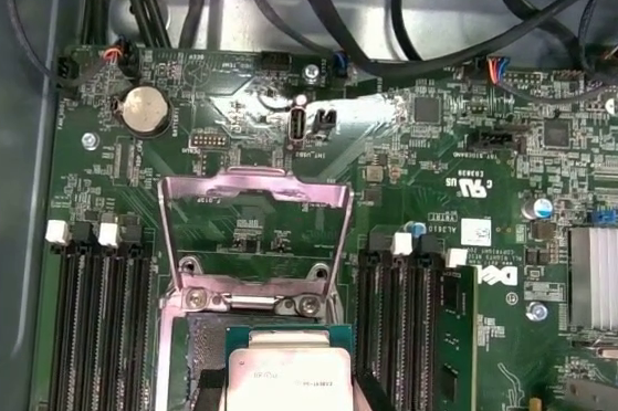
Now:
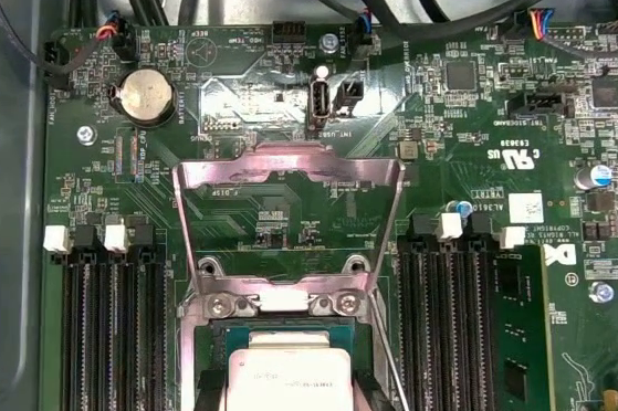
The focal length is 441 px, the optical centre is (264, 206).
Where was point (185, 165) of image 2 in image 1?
[168, 179]
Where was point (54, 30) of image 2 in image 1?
[68, 45]
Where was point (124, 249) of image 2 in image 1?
[115, 244]
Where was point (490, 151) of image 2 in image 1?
[448, 179]
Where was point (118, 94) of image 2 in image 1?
[120, 107]
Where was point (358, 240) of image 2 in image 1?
[324, 250]
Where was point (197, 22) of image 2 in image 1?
[196, 44]
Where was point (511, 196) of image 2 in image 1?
[463, 220]
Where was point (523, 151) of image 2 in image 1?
[477, 181]
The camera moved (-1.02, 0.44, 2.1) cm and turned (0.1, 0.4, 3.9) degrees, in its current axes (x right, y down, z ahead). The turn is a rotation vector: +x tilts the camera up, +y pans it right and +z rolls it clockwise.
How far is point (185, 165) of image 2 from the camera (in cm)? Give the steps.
Match in image 1: (168, 179)
Lens distortion: small
With the camera's turn undone = (168, 179) rotated by (-0.1, -0.4, -3.9) degrees = (163, 186)
Shift in x = 163 - 185 = -22 px
Pixels from centre = 163 - 264 = -101 px
Depth = (focal length * move right - pixels from centre * move ahead) / shift = (441 * (-1.02) - (-101) * 2.1) / (-22) = (-449.82 - (-212.1)) / (-22) = -237.72 / (-22) = 10.8 cm
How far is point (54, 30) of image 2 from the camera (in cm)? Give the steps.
Match in image 1: (68, 45)
Lens distortion: small
With the camera's turn undone = (68, 45) rotated by (-0.1, -0.4, -3.9) degrees = (54, 59)
Shift in y = 59 - 30 = 29 px
Pixels from centre = 59 - 206 = -147 px
Depth = (focal length * move down - pixels from centre * move ahead) / shift = (441 * 0.44 - (-147) * 2.1) / 29 = (194.04 - (-308.7)) / 29 = 502.74 / 29 = 17.3 cm
